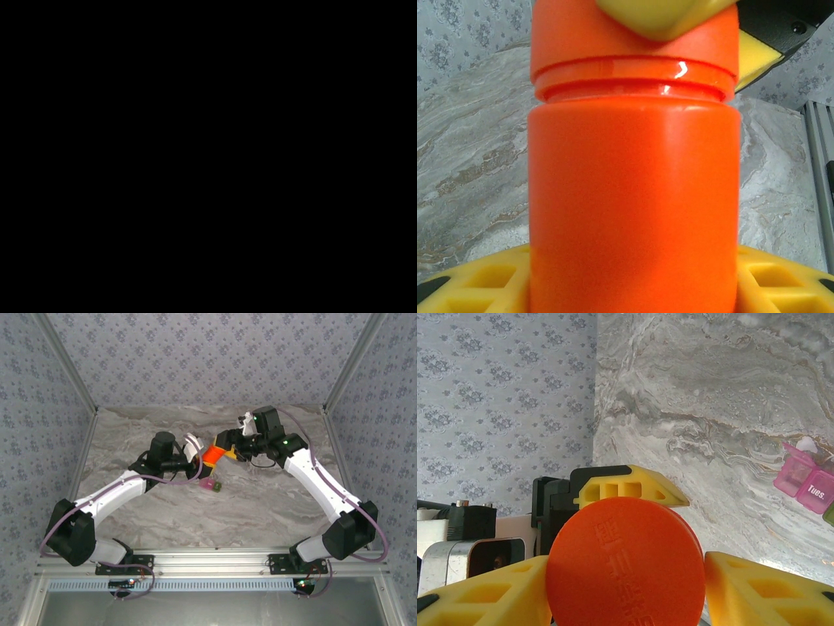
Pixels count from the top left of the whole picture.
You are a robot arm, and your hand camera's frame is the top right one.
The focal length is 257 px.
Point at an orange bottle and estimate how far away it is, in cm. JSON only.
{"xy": [636, 209], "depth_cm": 4.6}
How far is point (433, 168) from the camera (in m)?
0.362
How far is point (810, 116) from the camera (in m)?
0.565
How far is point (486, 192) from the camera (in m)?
0.346
